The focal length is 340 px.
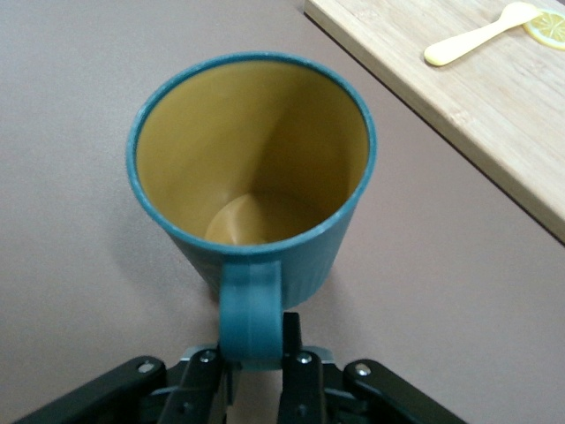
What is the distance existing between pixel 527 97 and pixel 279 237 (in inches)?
9.78

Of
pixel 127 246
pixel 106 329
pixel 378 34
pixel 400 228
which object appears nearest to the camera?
pixel 106 329

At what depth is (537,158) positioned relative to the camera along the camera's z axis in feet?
0.83

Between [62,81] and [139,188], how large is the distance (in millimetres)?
218

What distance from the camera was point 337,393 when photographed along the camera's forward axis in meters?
0.11

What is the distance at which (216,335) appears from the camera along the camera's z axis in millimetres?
189

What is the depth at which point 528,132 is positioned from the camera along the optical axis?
0.27 meters

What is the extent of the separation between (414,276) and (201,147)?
0.497 feet

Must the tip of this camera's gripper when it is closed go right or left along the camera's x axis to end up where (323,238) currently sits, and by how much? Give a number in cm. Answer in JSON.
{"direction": "right", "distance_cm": 2.2}

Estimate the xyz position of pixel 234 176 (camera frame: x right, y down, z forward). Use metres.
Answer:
(-0.029, -0.022, 0.195)

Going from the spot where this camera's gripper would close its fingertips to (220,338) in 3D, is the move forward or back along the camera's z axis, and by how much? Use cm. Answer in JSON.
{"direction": "back", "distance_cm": 6.0}

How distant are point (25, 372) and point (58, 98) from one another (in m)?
0.19

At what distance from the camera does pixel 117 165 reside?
0.23 meters

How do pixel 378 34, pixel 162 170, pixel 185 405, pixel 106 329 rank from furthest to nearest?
pixel 378 34
pixel 106 329
pixel 162 170
pixel 185 405

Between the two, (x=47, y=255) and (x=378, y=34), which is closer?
(x=47, y=255)

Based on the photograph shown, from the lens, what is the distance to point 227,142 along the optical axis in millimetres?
170

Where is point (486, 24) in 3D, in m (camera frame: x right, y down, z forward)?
(0.194, -0.185, 0.327)

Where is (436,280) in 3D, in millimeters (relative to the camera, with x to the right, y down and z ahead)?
(96, 41, 217)

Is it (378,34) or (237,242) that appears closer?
(237,242)

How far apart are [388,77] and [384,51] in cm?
2.4

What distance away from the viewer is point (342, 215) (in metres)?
0.11

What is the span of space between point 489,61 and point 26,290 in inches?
15.24

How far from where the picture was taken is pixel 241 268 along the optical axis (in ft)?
0.35

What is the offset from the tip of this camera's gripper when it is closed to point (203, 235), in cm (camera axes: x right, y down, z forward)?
(-3.6, -5.1, 3.0)

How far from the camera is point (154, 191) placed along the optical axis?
0.418 feet

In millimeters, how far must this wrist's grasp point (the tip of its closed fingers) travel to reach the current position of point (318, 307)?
49
